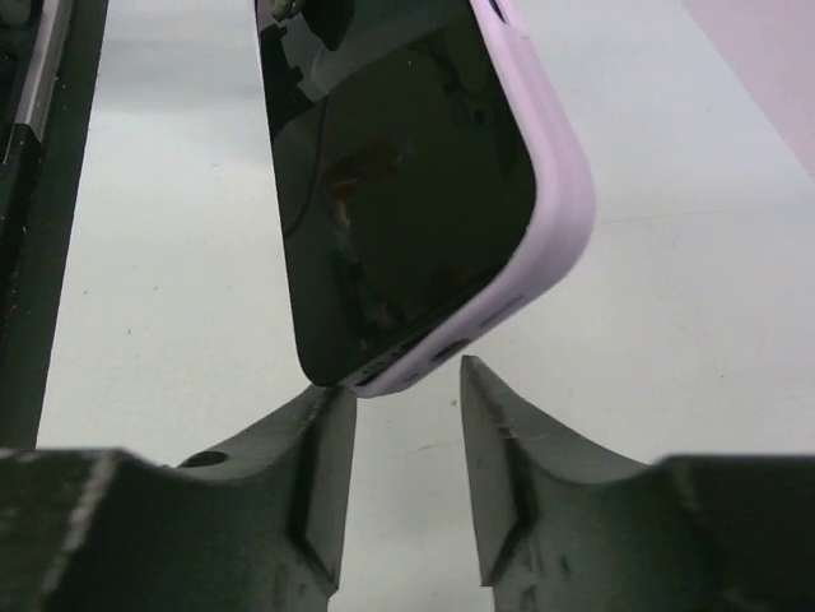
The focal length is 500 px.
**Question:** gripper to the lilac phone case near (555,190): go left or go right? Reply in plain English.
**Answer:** My answer: right.

